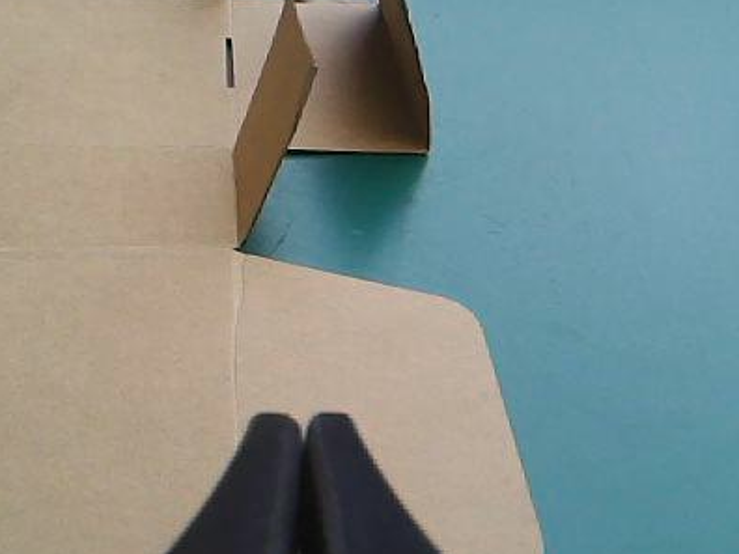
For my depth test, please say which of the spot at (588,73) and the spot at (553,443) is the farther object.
Seen from the camera, of the spot at (588,73) and the spot at (553,443) the further one is the spot at (588,73).
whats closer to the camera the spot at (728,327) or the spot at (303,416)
When the spot at (728,327) and the spot at (303,416) are compared by distance to the camera, the closer is the spot at (303,416).
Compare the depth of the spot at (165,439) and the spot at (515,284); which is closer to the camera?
In the depth comparison of the spot at (165,439) and the spot at (515,284), the closer one is the spot at (165,439).
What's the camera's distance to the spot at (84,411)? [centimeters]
The spot at (84,411) has a depth from the camera of 32.5 cm.
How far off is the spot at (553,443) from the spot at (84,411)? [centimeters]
As the crow flies, the spot at (84,411) to the spot at (553,443) is 17.0 cm.
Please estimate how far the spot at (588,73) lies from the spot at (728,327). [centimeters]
Measured point to point, the spot at (588,73) and the spot at (728,327) are 21.2 cm apart.
